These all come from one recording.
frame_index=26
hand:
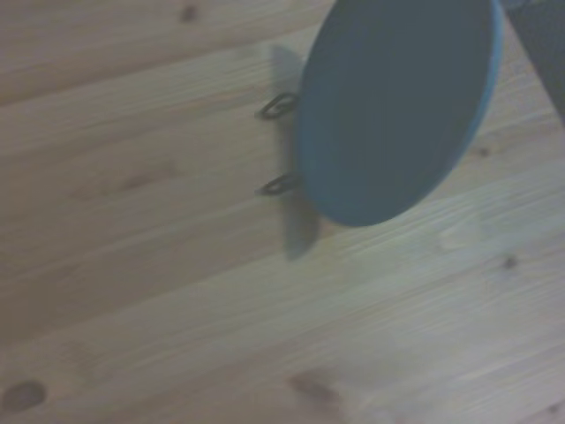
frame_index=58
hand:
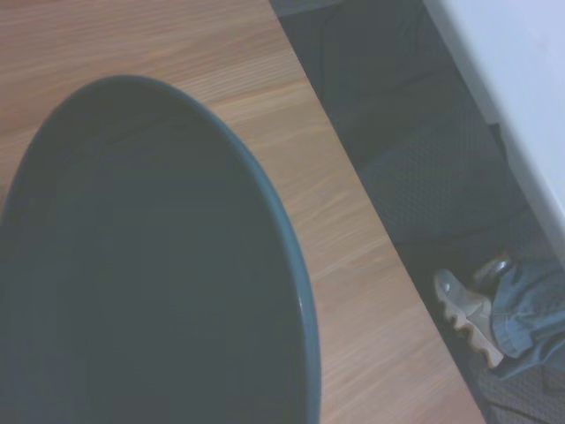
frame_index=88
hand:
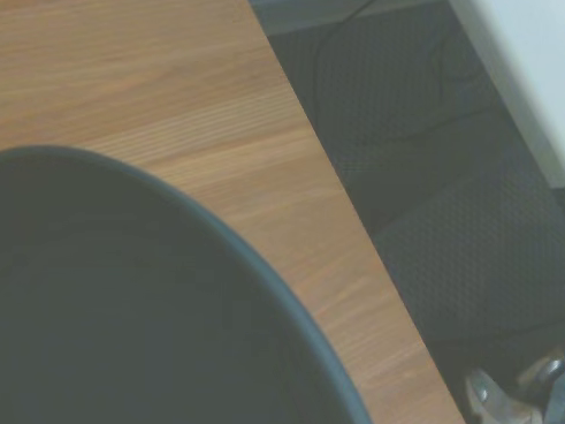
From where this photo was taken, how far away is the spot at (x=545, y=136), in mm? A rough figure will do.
460
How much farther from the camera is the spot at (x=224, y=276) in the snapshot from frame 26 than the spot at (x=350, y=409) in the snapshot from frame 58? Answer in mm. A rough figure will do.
91
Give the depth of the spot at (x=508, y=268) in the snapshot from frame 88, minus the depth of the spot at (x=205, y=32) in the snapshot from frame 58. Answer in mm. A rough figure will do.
865
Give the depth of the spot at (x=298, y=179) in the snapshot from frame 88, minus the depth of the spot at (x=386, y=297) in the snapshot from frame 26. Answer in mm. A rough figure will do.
-69
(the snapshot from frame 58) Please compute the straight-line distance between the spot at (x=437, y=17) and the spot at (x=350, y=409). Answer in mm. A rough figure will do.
343
